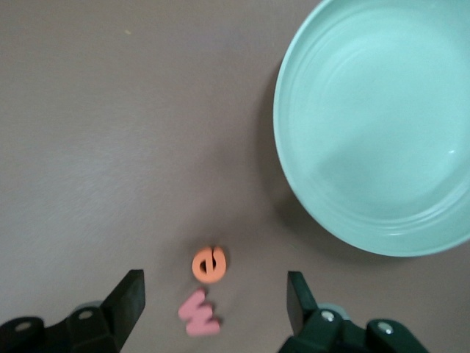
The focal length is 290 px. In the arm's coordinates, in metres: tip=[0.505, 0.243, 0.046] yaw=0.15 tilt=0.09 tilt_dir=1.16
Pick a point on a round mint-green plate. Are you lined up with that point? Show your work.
Round mint-green plate: at (372, 95)
Going straight down, the gripper lands at: (218, 253)
Error right in the picture ≈ 0.118 m
Error up in the picture ≈ 0.119 m
Picture right, in the arm's axes = (cos(yaw), sin(yaw)) = (cos(0.15), sin(0.15)) = (0.989, 0.149)
Picture up, in the arm's axes = (-sin(yaw), cos(yaw)) = (-0.149, 0.989)
Move = error right * picture right + error up * picture up = 0.118 * (0.989, 0.149) + 0.119 * (-0.149, 0.989) = (0.099, 0.135) m
Goal = tip + move = (0.505, 0.243) + (0.099, 0.135) = (0.604, 0.378) m
Length of the move = sqrt(0.099^2 + 0.135^2) = 0.167 m
Lined up (within 0.02 m)? 0.167 >= 0.02, so no
